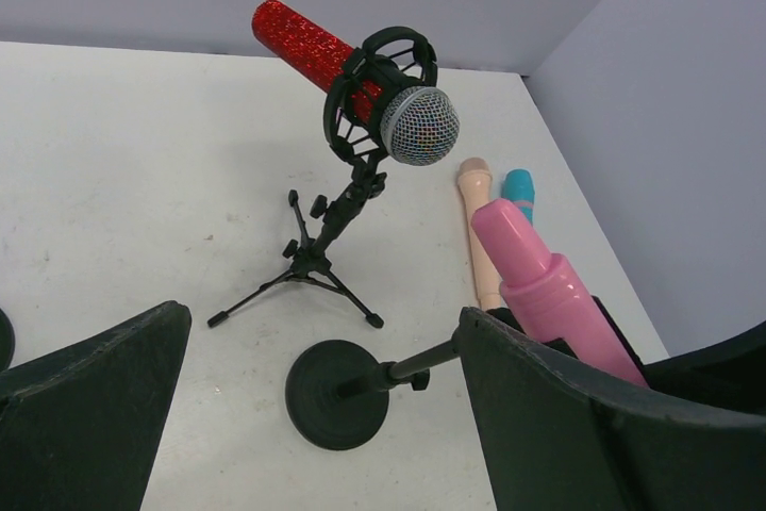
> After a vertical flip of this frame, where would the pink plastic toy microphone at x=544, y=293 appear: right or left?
right
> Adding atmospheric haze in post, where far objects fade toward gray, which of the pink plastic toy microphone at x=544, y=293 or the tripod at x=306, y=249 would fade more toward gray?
the tripod
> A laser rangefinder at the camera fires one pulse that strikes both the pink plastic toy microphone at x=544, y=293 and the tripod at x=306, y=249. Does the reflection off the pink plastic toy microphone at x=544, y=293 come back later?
no
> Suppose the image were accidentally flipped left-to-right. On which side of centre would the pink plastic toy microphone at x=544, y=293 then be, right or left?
left
